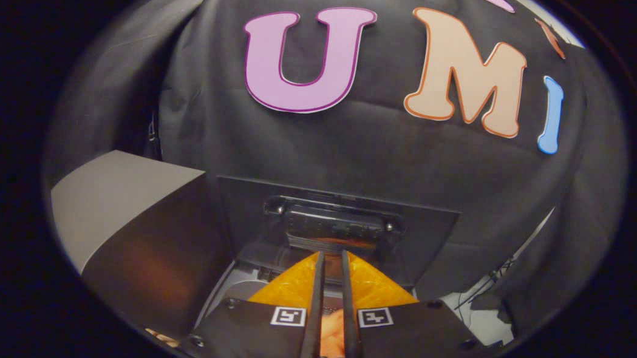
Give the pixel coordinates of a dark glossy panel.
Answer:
(155, 260)

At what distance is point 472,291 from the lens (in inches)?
23.70

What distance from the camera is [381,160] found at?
0.410 m

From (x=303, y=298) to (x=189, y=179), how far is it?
0.262 metres

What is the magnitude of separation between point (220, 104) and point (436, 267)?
2.850 feet

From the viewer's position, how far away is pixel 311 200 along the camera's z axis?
0.822 feet

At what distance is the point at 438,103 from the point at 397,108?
0.083 m

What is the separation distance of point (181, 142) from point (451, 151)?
0.725m

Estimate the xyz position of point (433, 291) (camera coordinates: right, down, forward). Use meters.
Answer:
(0.452, 0.541, 0.590)

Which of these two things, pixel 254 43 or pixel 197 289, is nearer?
pixel 197 289

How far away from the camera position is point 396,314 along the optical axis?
0.058 meters

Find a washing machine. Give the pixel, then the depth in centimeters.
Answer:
[337, 217], 24.1 centimeters

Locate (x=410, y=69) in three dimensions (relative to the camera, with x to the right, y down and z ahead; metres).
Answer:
(0.166, -0.239, 0.292)

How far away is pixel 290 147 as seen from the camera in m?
0.461

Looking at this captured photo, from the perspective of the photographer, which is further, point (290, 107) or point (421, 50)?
point (290, 107)

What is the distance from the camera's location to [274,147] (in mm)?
473

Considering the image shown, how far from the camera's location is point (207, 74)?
16.06 inches

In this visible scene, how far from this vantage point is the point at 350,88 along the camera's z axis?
346 millimetres

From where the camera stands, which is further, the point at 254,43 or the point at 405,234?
the point at 254,43
